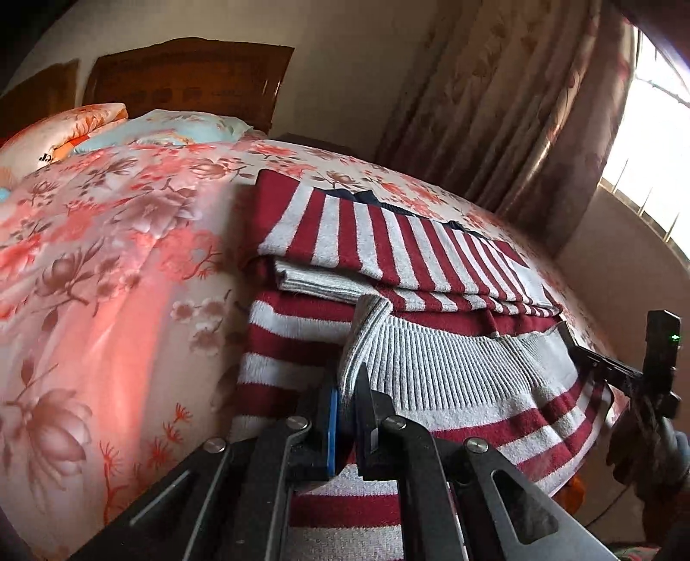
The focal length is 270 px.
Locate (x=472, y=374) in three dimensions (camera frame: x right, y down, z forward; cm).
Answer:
(8.5, 4.9, 15.4)

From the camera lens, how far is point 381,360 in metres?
0.141

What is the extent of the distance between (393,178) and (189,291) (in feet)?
1.482

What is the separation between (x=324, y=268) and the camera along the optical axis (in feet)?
0.556

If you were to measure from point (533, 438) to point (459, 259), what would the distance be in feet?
0.592

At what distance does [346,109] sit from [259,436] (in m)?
1.889

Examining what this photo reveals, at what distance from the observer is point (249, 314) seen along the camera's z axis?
0.439ft

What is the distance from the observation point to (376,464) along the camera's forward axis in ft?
0.221

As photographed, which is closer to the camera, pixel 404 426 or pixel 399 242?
pixel 404 426

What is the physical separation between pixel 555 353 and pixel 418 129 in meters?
1.389

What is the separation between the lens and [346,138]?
1.588m

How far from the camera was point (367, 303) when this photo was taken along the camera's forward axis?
0.422 ft

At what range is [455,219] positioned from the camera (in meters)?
0.421

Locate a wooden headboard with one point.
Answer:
(186, 82)

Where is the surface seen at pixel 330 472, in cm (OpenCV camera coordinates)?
(-0.3, 5.0, 6.5)

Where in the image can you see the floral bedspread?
(108, 259)

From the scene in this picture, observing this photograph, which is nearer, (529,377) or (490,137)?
(529,377)

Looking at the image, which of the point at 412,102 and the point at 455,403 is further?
the point at 412,102

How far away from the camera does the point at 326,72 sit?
1.230m
